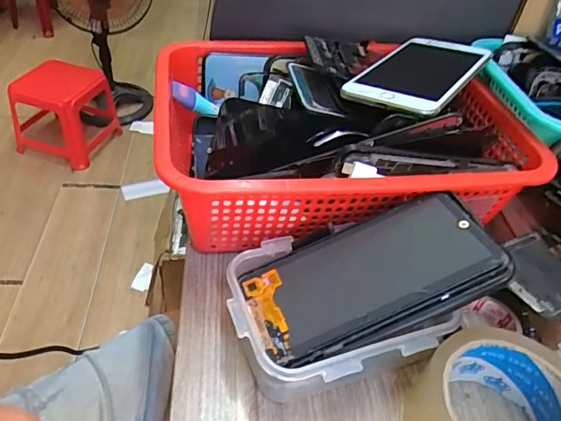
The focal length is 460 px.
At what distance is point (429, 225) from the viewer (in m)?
0.305

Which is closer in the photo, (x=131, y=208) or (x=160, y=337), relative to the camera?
(x=160, y=337)

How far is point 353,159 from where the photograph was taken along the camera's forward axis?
31.4 centimetres

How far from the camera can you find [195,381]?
0.294 meters

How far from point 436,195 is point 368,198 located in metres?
0.045

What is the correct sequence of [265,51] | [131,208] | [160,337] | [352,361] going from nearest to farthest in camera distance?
1. [352,361]
2. [265,51]
3. [160,337]
4. [131,208]

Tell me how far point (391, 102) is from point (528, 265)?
0.516ft

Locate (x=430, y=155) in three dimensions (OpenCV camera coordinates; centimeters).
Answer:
(10.6, -3.9, 33.1)

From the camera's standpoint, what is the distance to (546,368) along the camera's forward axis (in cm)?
28.3

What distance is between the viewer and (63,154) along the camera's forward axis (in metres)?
1.504

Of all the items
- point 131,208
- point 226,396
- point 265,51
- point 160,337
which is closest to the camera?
point 226,396

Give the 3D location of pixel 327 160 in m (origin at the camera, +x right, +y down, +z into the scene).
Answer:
(0.032, -0.035, 0.323)

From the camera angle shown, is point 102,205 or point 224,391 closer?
point 224,391

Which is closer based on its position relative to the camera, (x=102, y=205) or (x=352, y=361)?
(x=352, y=361)

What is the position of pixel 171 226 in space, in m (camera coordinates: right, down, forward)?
(-0.232, 0.034, 0.965)

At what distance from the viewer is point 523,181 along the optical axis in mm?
331

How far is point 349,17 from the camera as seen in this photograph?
514mm

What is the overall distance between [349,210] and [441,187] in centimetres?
6.4

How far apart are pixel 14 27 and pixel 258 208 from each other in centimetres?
245.4

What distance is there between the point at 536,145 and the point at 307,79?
187 millimetres

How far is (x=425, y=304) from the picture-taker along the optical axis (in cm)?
27.2

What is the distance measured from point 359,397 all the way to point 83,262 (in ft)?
3.621

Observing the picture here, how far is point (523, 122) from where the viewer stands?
38.5 centimetres
